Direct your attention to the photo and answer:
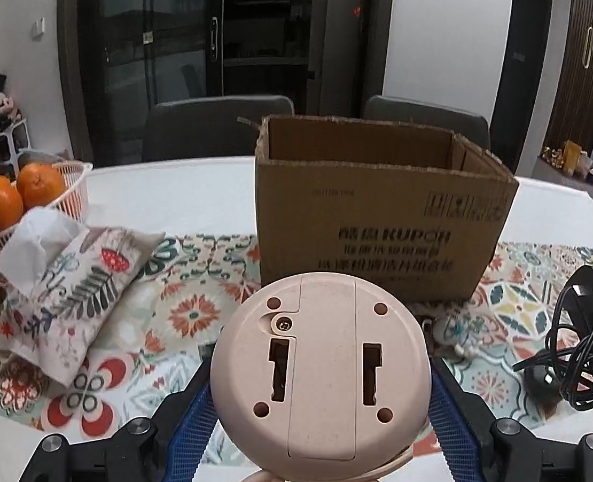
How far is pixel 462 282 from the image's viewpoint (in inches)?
12.11

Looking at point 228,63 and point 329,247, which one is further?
point 228,63

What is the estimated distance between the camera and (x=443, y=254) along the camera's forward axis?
28.2 centimetres

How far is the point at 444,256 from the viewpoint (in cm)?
28.4

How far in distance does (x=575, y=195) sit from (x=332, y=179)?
829 mm

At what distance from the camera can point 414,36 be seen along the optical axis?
116.9 centimetres

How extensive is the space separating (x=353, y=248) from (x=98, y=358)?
0.863 ft

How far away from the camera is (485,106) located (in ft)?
4.37

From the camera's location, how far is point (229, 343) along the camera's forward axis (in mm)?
90

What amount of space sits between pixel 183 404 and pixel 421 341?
0.07 meters

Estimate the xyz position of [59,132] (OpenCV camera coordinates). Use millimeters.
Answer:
(-1262, -609, 1347)

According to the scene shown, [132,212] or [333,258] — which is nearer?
[333,258]

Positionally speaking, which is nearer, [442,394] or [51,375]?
[442,394]

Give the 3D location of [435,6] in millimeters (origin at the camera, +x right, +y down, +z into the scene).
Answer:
(567, -1051, 1075)

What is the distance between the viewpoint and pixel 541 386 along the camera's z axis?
0.21 m

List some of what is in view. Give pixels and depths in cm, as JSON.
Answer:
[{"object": "open cardboard box", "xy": [380, 213], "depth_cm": 25.6}, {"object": "small figurine", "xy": [455, 336], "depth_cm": 26.2}, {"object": "floral tissue pouch", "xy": [65, 288], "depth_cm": 25.5}, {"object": "round pink alarm clock", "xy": [321, 368], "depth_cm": 8.3}]

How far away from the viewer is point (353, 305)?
0.317ft

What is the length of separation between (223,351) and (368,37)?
153.2 centimetres
